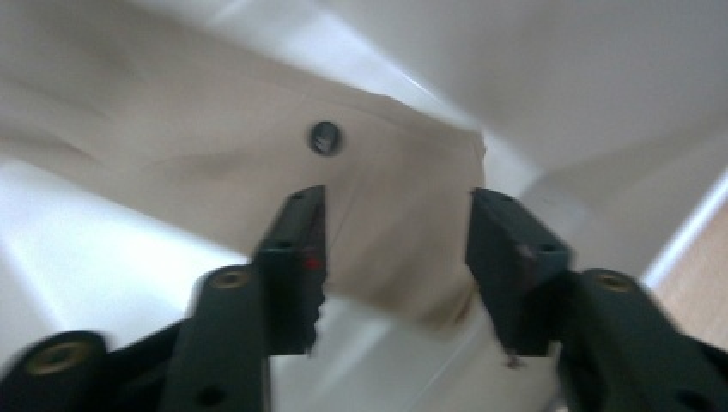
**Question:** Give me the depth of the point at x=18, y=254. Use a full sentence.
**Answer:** The distance between the lens and the point at x=18, y=254 is 6.6 inches.

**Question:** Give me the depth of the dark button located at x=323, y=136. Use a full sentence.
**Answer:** The distance between the lens and the dark button located at x=323, y=136 is 7.2 inches.

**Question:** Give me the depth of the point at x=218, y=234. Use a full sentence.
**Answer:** The distance between the lens and the point at x=218, y=234 is 6.6 inches.

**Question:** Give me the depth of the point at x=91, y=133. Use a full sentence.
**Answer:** The distance between the lens and the point at x=91, y=133 is 7.1 inches.

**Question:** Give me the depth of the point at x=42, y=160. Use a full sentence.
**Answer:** The distance between the lens and the point at x=42, y=160 is 6.9 inches.

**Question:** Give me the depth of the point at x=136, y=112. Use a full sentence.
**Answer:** The distance between the lens and the point at x=136, y=112 is 7.3 inches.

